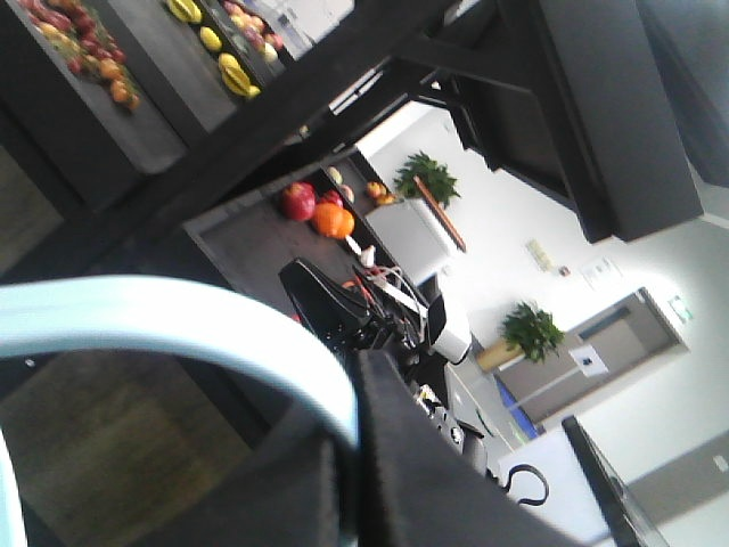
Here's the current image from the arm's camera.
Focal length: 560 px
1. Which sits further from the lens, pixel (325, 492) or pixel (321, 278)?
pixel (321, 278)
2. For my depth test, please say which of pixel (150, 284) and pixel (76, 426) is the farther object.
pixel (76, 426)
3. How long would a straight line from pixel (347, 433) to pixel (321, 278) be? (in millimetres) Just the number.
429
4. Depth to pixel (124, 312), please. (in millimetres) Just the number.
82
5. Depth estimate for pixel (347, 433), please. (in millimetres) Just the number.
87
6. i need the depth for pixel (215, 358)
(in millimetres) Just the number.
84
